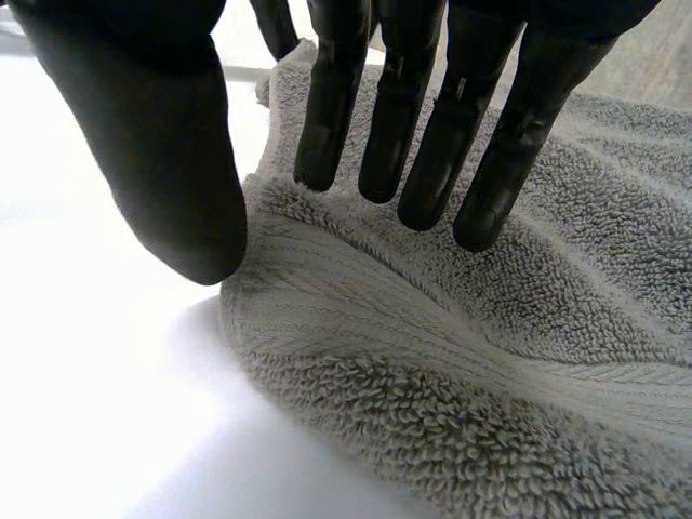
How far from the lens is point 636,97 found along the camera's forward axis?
0.580m

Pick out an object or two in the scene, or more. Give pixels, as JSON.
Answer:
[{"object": "towel", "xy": [434, 358]}]
